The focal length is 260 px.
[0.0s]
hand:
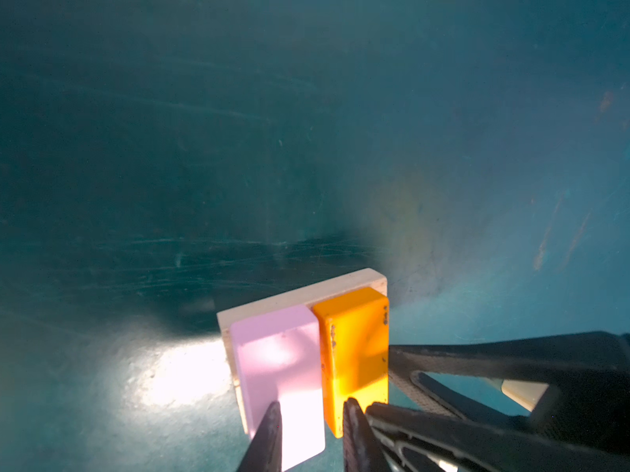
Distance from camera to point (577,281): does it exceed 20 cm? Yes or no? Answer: yes
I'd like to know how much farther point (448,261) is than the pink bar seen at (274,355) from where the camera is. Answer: Roughly 7.2 cm farther from the camera.
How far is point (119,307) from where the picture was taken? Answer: Depth: 9.1 cm.
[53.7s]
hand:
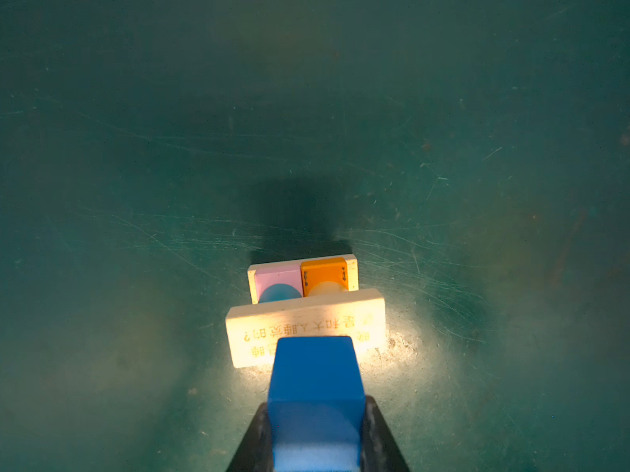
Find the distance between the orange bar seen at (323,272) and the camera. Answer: The orange bar seen at (323,272) sits about 17.1 cm away.
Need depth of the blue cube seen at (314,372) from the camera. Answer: Estimated at 8.8 cm.
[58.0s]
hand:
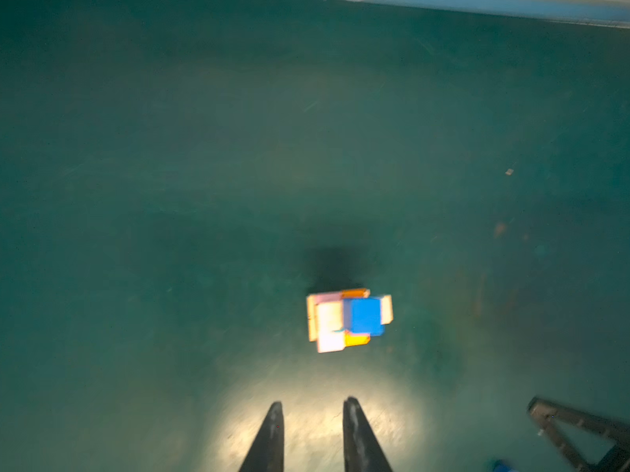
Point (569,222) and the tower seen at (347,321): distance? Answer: I get 38.1 cm.
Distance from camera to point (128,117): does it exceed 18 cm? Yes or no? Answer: yes
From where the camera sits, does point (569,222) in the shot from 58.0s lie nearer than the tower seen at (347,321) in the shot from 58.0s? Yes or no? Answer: no
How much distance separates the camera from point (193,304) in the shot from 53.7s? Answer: Around 19.8 cm.
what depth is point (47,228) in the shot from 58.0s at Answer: Roughly 29.6 cm.
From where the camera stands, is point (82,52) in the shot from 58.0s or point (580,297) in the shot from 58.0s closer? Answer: The nearer one is point (82,52) in the shot from 58.0s.
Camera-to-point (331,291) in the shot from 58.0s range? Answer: About 33.0 cm.
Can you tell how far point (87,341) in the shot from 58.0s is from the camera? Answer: Approximately 28.7 cm.
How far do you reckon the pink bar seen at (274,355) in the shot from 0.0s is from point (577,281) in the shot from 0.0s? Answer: Just about 29.9 cm.
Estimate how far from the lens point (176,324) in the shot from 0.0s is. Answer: Looks like 10.1 cm.
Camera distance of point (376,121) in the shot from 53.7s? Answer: Approximately 18.3 cm.
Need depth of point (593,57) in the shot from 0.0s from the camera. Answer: About 17.4 cm.
